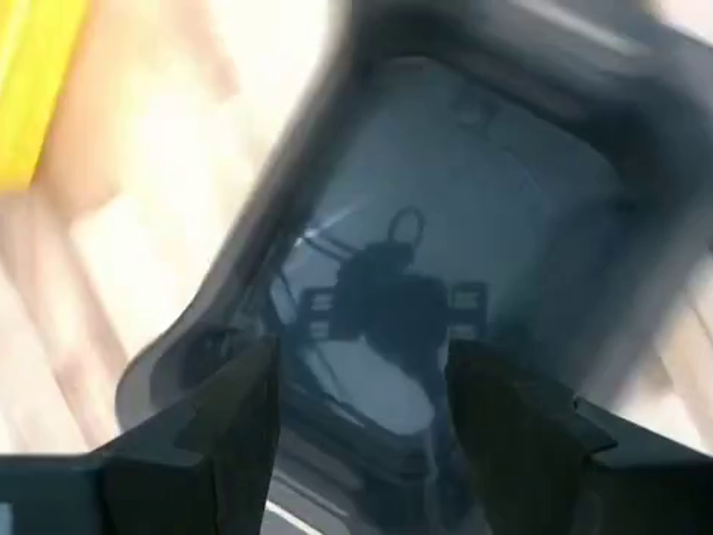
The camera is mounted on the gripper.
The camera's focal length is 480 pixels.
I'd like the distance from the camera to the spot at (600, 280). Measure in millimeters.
242mm
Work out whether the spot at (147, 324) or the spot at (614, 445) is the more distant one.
The spot at (147, 324)
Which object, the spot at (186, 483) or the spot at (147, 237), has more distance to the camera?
The spot at (147, 237)
